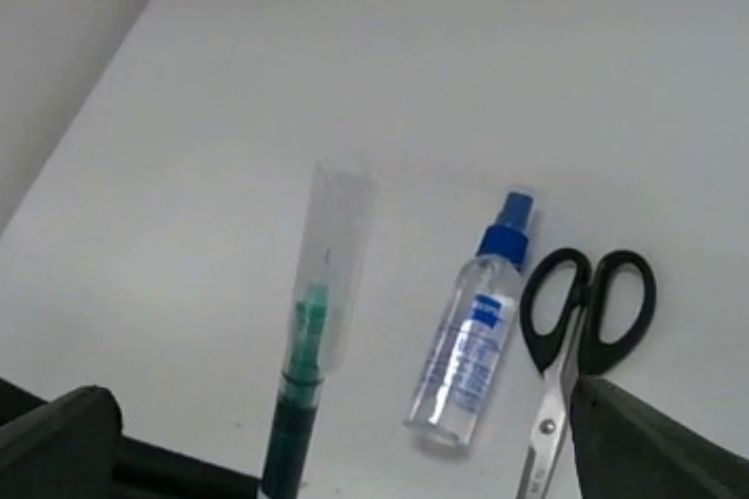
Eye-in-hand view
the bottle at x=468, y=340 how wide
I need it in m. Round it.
0.03 m
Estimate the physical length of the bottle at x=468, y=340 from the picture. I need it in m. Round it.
0.13 m
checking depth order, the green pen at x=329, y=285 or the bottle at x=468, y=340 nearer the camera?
The green pen
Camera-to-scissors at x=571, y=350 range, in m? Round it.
0.37 m
